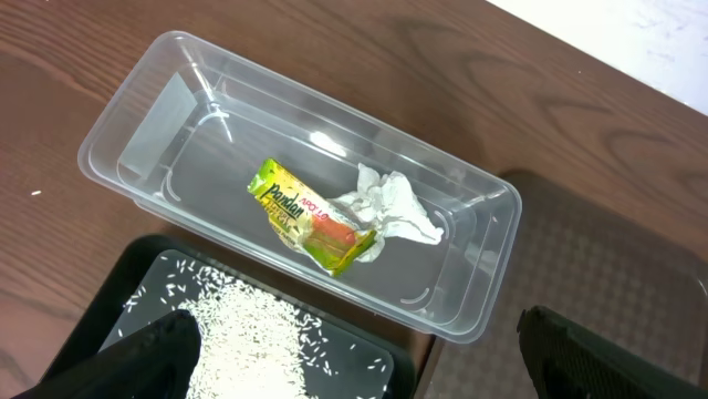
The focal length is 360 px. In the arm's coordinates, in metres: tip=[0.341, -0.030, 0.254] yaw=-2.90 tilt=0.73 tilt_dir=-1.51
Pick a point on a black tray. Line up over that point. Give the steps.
Black tray: at (94, 333)
Going straight down, the gripper lands at: (309, 303)
Offset right in the picture ~ -0.181 m
Offset up in the picture ~ -0.027 m
Picture right, in the arm's axes = (cos(yaw), sin(yaw)) = (cos(-2.90), sin(-2.90)) = (-0.971, -0.239)
Picture up, in the arm's axes = (-sin(yaw), cos(yaw)) = (0.239, -0.971)
Move = offset right * picture right + offset up * picture up = -0.181 * (-0.971, -0.239) + (-0.027) * (0.239, -0.971) = (0.169, 0.069) m
Goal = tip + move = (0.341, -0.030) + (0.169, 0.069) = (0.510, 0.039) m
Length of the move = sqrt(0.169**2 + 0.069**2) = 0.183 m
Lined up before the move (within 0.02 m)? 0.183 >= 0.02, so no
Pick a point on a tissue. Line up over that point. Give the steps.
Tissue: at (382, 204)
Going straight down, the gripper lands at: (309, 303)
Offset right in the picture ~ 0.062 m
Offset up in the picture ~ 0.092 m
Picture right, in the arm's axes = (cos(yaw), sin(yaw)) = (cos(-2.90), sin(-2.90)) = (-0.971, -0.239)
Picture up, in the arm's axes = (-sin(yaw), cos(yaw)) = (0.239, -0.971)
Move = offset right * picture right + offset up * picture up = 0.062 * (-0.971, -0.239) + 0.092 * (0.239, -0.971) = (-0.038, -0.104) m
Goal = tip + move = (0.341, -0.030) + (-0.038, -0.104) = (0.303, -0.134) m
Length of the move = sqrt((-0.038)**2 + (-0.104)**2) = 0.111 m
Lined up before the move (within 0.02 m)? 0.111 >= 0.02, so no
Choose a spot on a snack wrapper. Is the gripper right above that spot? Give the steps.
Snack wrapper: at (315, 228)
Going straight down, the gripper lands at: (309, 303)
Offset right in the picture ~ 0.001 m
Offset up in the picture ~ 0.068 m
Picture right, in the arm's axes = (cos(yaw), sin(yaw)) = (cos(-2.90), sin(-2.90)) = (-0.971, -0.239)
Picture up, in the arm's axes = (-sin(yaw), cos(yaw)) = (0.239, -0.971)
Move = offset right * picture right + offset up * picture up = 0.001 * (-0.971, -0.239) + 0.068 * (0.239, -0.971) = (0.015, -0.066) m
Goal = tip + move = (0.341, -0.030) + (0.015, -0.066) = (0.356, -0.096) m
Length of the move = sqrt(0.015**2 + (-0.066)**2) = 0.068 m
Lined up (within 0.02 m)? 0.068 >= 0.02, so no
